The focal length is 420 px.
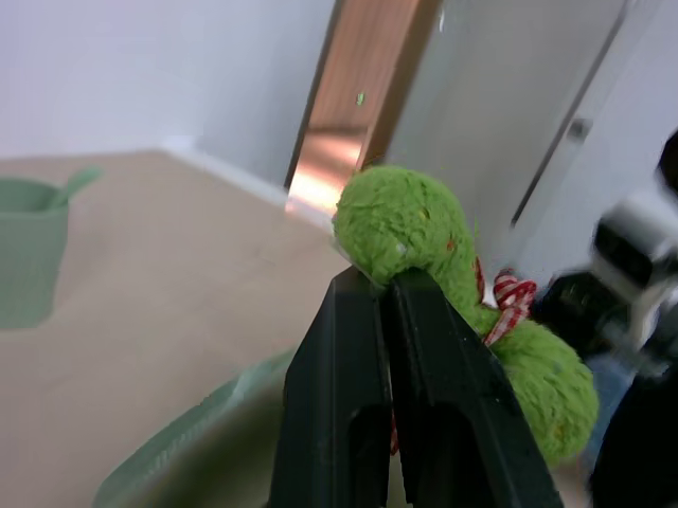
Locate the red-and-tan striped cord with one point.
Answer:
(509, 302)

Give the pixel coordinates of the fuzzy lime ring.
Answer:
(408, 222)

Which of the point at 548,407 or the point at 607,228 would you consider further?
the point at 607,228

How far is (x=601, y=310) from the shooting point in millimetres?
245

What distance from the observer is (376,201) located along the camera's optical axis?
8.9 centimetres

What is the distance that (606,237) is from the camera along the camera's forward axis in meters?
0.240

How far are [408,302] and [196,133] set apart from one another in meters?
0.938

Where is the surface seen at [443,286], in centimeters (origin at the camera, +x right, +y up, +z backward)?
(2.4, -0.7, -9.8)

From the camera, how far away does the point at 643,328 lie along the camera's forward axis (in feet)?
0.799

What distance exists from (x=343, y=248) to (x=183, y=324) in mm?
337

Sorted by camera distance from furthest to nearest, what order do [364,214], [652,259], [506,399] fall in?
[652,259] → [364,214] → [506,399]

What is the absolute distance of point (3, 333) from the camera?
1.045 ft

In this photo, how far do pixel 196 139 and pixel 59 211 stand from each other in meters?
0.658

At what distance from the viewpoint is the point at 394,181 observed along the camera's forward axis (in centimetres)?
9.1

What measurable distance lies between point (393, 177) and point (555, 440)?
75 mm

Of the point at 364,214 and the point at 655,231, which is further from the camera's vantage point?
the point at 655,231

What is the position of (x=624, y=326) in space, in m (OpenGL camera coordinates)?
(0.169, -0.042, -0.244)

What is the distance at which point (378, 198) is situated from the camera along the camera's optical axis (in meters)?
0.089

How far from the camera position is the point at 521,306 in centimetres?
11.5
